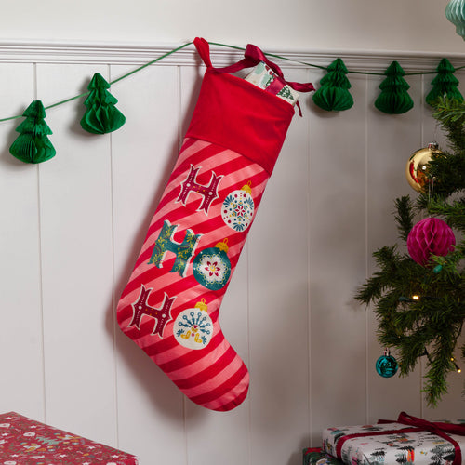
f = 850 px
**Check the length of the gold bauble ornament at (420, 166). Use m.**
0.08 m

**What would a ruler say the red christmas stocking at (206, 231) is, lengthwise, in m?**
0.57 m

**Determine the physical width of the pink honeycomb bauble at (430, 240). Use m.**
0.07 m

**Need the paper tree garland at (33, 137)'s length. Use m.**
0.10 m

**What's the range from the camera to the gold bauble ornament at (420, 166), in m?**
1.41 m

